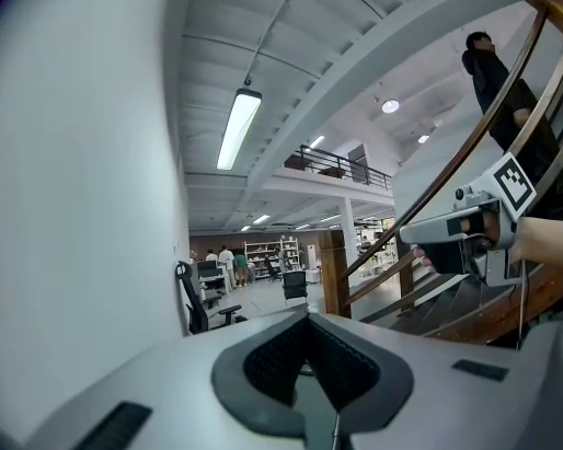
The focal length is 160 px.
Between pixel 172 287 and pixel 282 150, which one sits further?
pixel 282 150

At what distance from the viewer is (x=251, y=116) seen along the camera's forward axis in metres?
1.232

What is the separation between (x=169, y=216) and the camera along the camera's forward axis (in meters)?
1.510

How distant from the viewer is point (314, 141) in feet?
14.911

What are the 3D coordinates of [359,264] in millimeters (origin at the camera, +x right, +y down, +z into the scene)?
(554, 282, 1068)

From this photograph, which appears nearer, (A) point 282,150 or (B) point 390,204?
(A) point 282,150

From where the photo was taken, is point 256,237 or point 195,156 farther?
point 256,237

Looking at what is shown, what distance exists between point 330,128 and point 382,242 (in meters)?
4.859

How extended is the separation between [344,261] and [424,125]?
7.473 m

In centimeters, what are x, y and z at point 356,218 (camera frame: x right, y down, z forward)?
(250.6, -24.2, 516.7)

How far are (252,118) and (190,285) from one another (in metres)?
1.664

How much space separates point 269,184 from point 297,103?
6.306 ft

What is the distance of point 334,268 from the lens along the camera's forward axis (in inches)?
48.01

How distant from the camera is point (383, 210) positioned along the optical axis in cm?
538.1

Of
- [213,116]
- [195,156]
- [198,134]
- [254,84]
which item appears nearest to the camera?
[254,84]

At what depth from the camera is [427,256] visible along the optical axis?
172mm

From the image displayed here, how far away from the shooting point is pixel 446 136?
138.1 cm

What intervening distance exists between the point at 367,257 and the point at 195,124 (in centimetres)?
218.8

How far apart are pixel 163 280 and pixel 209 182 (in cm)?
226.5

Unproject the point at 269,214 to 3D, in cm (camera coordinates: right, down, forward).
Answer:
(-36.3, -34.5, 519.7)

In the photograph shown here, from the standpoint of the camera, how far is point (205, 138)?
1952mm

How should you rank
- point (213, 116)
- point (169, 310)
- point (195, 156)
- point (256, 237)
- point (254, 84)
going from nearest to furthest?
point (169, 310) < point (254, 84) < point (213, 116) < point (195, 156) < point (256, 237)

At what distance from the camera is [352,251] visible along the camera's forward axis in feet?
13.126
